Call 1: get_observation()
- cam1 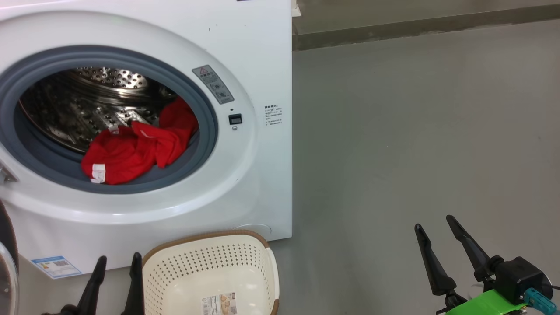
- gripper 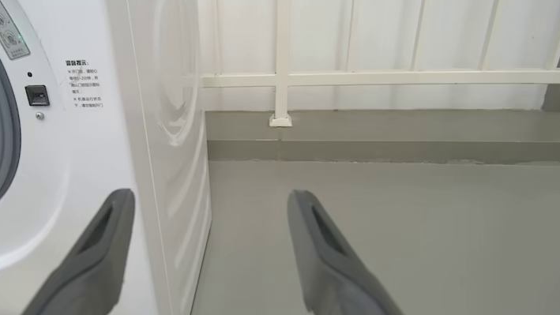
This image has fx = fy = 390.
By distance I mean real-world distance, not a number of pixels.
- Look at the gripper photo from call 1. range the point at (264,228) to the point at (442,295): 13.3 inches
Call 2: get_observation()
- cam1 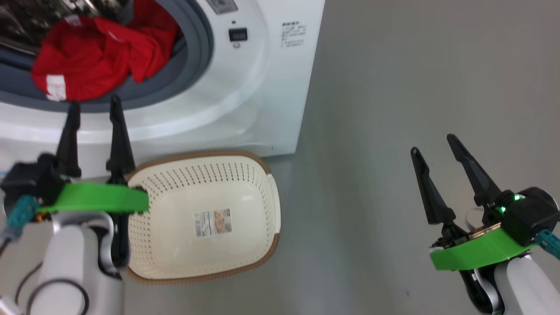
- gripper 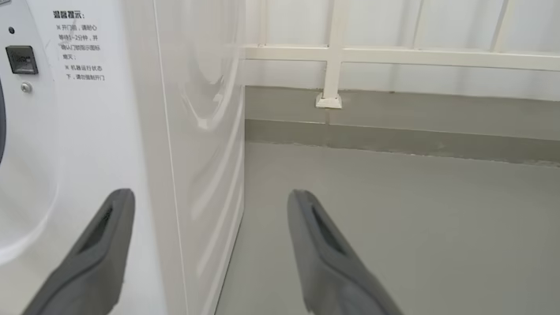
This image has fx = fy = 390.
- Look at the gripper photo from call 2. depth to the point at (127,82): 9.1 inches
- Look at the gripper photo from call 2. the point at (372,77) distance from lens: 44.0 inches
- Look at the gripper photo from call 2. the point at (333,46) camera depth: 38.9 inches
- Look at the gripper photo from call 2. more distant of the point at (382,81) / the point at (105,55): The point at (382,81)
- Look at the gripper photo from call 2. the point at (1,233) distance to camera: 13.5 inches
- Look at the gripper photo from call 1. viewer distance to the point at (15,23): 12.0 inches
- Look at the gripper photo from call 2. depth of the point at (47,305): 2.4 inches
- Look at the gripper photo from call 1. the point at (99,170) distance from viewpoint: 14.2 inches
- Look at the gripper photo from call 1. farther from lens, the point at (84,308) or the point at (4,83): The point at (4,83)
